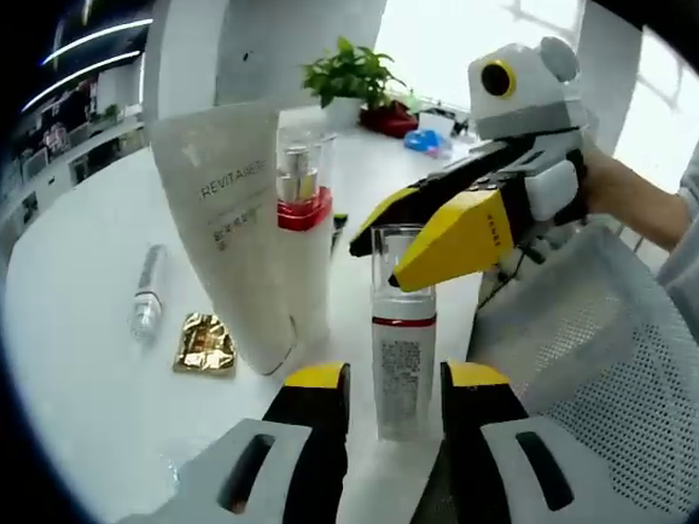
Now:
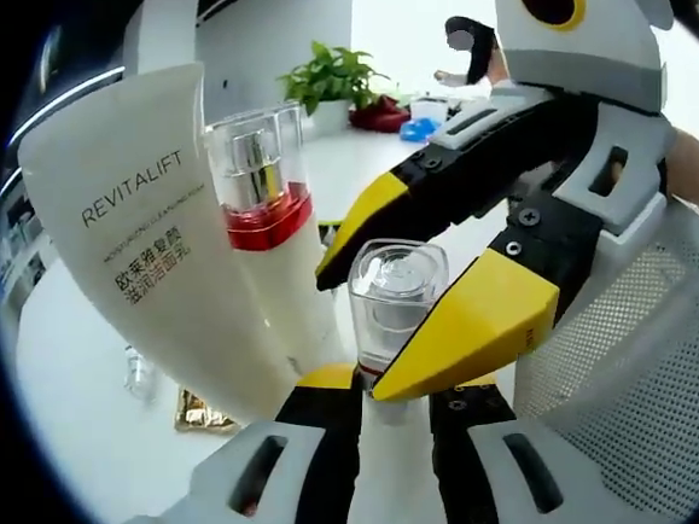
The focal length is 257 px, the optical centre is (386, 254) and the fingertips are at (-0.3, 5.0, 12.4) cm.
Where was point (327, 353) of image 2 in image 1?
[316, 319]
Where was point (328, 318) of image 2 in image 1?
[322, 290]
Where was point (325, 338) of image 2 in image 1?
[316, 306]
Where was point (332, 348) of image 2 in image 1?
[319, 316]
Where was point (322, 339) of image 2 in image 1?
[314, 306]
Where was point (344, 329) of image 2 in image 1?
[332, 300]
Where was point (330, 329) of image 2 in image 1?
[320, 299]
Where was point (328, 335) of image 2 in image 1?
[319, 304]
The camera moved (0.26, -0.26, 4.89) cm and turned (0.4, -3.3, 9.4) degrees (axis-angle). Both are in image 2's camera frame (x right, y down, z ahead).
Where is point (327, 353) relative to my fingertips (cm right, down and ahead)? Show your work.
In image 1: (316, 319)
Lens distortion: too large to triangulate
Depth ≈ 14.1 cm
Right of the camera ≈ -3.5 cm
Down from the camera ≈ 5.8 cm
From the fingertips = (right, down, depth) - fingertips = (-3.5, 5.8, 14.1) - (-0.3, 5.0, 12.4) = (-3.2, 0.8, 1.7) cm
Would closing now pinch that exact spot? no
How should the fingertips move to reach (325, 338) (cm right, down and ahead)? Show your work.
In image 1: (316, 306)
Lens distortion: too large to triangulate
Depth ≈ 13.5 cm
Right of the camera ≈ -3.4 cm
Down from the camera ≈ 4.7 cm
From the fingertips = (right, down, depth) - fingertips = (-3.4, 4.7, 13.5) - (-0.3, 5.0, 12.4) = (-3.1, -0.3, 1.1) cm
Would closing now pinch that exact spot? maybe
